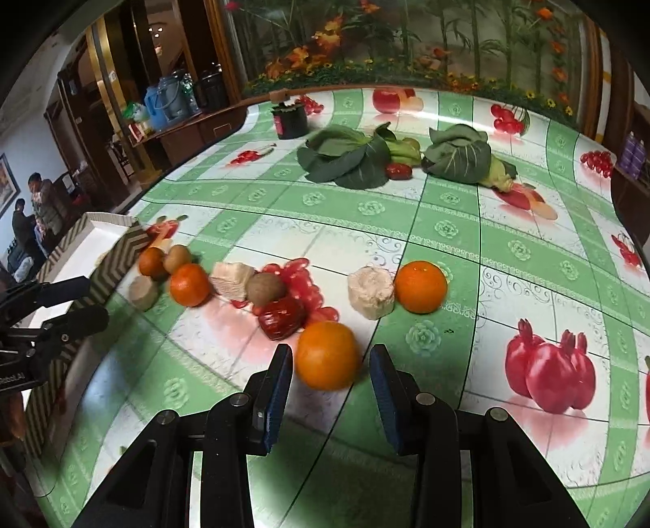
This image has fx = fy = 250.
The front-to-back separation from the surface at (282, 358) back to the surface at (116, 338) is 2.3 inches.
The picture puts the surface at (281, 160) at a depth of 12.2 inches.
Judging by eye, the surface at (399, 368) is 5.0 inches from the camera.
The estimated depth of the surface at (318, 377) from the camera is 4.2 inches.
The distance from the camera to the surface at (266, 144) exceeds that to the surface at (203, 252) by 6.3 inches.
